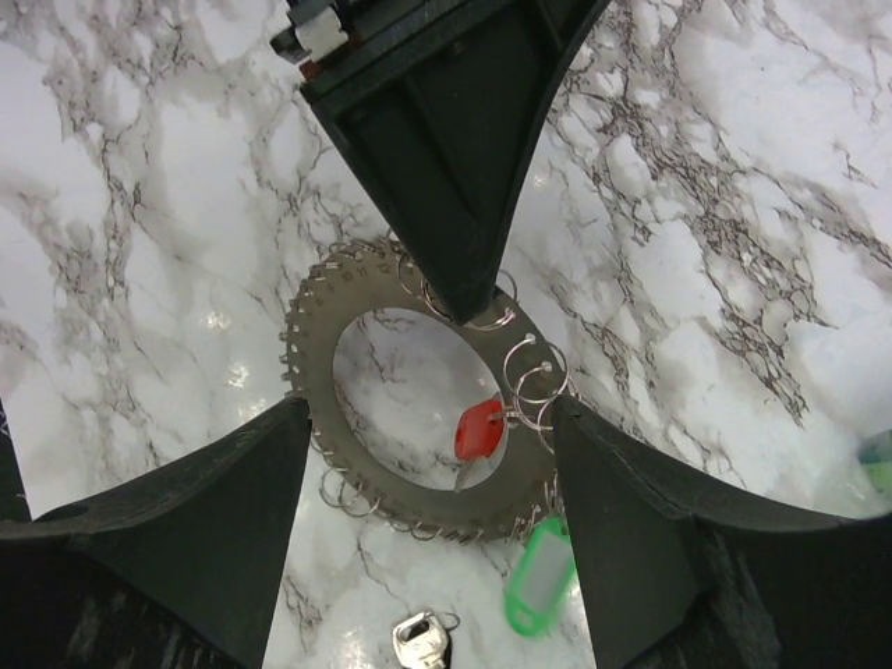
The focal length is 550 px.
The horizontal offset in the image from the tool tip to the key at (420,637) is 8 mm left.
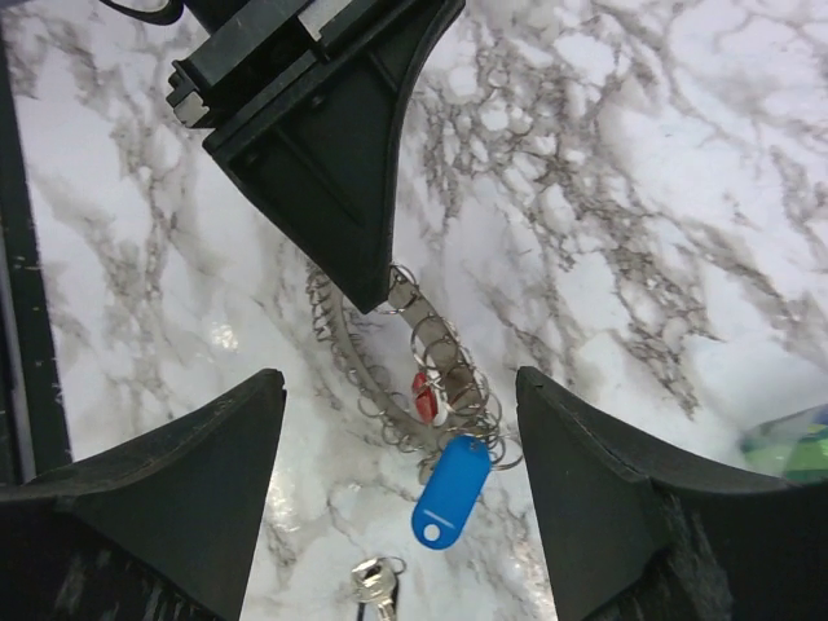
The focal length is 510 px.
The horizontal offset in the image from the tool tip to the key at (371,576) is 20 mm left.
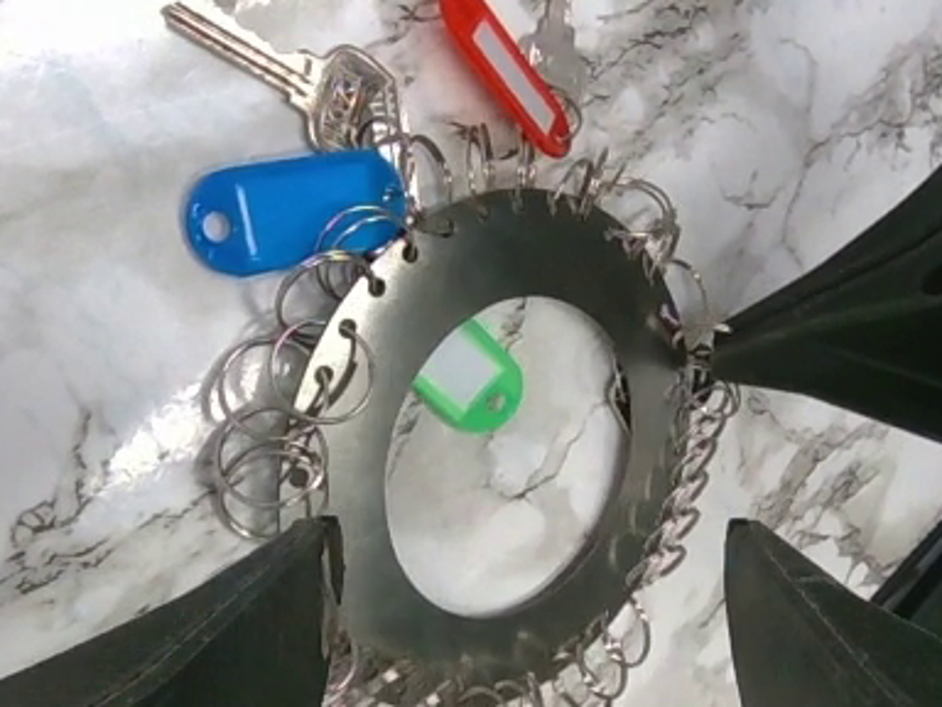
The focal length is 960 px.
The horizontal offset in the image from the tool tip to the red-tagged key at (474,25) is 16 mm left.
